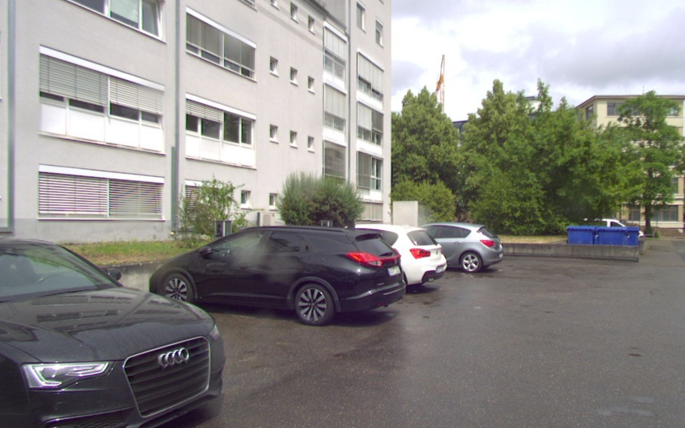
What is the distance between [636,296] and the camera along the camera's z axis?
10.2 metres

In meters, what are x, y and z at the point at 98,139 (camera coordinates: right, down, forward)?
(-7.26, -2.18, 15.59)

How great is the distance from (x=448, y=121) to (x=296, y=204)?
31.7 meters

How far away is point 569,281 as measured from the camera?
13.3 metres

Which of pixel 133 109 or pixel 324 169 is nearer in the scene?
pixel 133 109

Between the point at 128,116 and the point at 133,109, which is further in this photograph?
the point at 128,116

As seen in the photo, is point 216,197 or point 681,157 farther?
point 681,157

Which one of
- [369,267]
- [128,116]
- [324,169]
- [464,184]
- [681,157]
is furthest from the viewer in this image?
[681,157]

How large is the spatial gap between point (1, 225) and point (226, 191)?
616 cm

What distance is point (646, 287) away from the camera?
39.5 feet

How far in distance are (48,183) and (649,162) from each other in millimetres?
54339

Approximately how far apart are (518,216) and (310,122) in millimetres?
12116

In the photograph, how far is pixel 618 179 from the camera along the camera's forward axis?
27.0m

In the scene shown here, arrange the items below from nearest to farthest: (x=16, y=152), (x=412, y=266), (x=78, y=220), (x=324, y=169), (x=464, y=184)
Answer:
(x=412, y=266) < (x=16, y=152) < (x=78, y=220) < (x=324, y=169) < (x=464, y=184)

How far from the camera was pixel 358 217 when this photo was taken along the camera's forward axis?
1961 cm

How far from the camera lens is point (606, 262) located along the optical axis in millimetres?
17657

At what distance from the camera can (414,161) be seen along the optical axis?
43119 mm

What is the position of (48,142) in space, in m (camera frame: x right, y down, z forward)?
(-7.84, -1.87, 14.08)

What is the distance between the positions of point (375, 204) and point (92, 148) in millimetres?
21122

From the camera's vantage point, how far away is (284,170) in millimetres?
24355

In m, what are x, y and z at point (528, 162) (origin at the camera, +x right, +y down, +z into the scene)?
(10.79, -2.91, 28.57)

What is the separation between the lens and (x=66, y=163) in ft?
47.7

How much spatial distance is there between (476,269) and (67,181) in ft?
39.1
